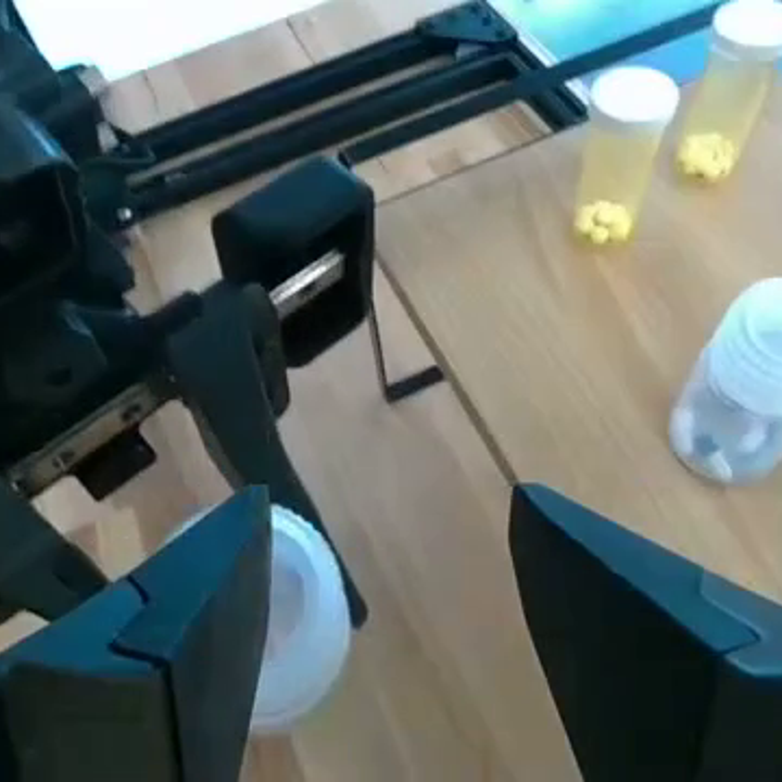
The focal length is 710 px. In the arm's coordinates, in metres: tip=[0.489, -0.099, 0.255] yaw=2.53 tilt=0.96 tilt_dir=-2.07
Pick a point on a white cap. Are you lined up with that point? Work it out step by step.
White cap: pixel (752, 44)
Spot straight below the gripper: (447, 744)
Offset right in the picture: about 0.121 m
Offset up in the picture: about 0.176 m
Picture right, in the arm's axes = (cos(yaw), sin(yaw)) = (cos(2.53), sin(2.53)) = (-0.819, 0.574)
Picture up, in the arm's axes = (-sin(yaw), cos(yaw)) = (-0.574, -0.819)
Move = offset right * picture right + offset up * picture up = 0.121 * (-0.819, 0.574) + 0.176 * (-0.574, -0.819) = (-0.200, -0.075) m
Goal = tip + move = (0.489, -0.099) + (-0.200, -0.075) = (0.289, -0.174) m
Length of the move = sqrt((-0.200)^2 + (-0.075)^2) = 0.214 m
Lined up (within 0.02 m)? 0.214 >= 0.02, so no
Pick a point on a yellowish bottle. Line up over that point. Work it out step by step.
Yellowish bottle: pixel (633, 90)
Spot straight below the gripper: (447, 744)
Offset right in the picture: about 0.078 m
Offset up in the picture: about 0.157 m
Picture right, in the arm's axes = (cos(yaw), sin(yaw)) = (cos(2.53), sin(2.53)) = (-0.819, 0.574)
Picture up, in the arm's axes = (-sin(yaw), cos(yaw)) = (-0.574, -0.819)
Move = offset right * picture right + offset up * picture up = 0.078 * (-0.819, 0.574) + 0.157 * (-0.574, -0.819) = (-0.154, -0.084) m
Goal = tip + move = (0.489, -0.099) + (-0.154, -0.084) = (0.335, -0.183) m
Length of the move = sqrt((-0.154)^2 + (-0.084)^2) = 0.175 m
Lined up before the move (within 0.02 m)? 0.175 >= 0.02, so no
